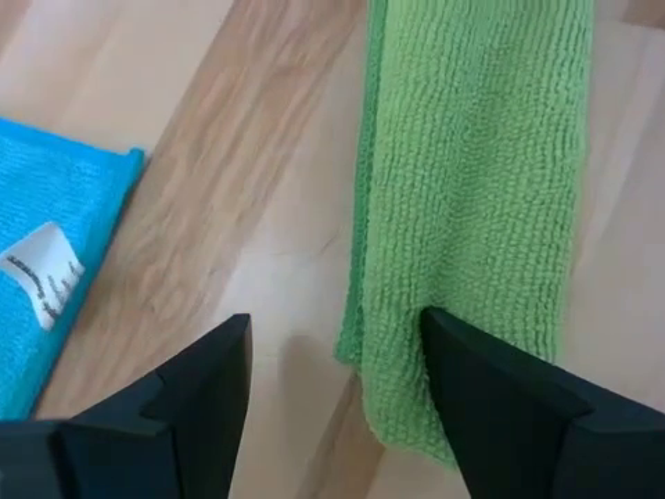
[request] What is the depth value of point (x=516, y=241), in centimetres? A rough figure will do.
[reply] 11 centimetres
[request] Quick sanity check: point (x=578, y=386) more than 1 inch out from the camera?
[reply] Yes
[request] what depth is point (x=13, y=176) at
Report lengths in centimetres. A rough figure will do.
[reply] 15 centimetres
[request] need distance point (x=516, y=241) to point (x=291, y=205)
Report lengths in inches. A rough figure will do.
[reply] 2 inches
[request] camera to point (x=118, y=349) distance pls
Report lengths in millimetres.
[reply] 133 millimetres
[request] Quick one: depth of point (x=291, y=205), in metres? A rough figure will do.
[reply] 0.13 metres
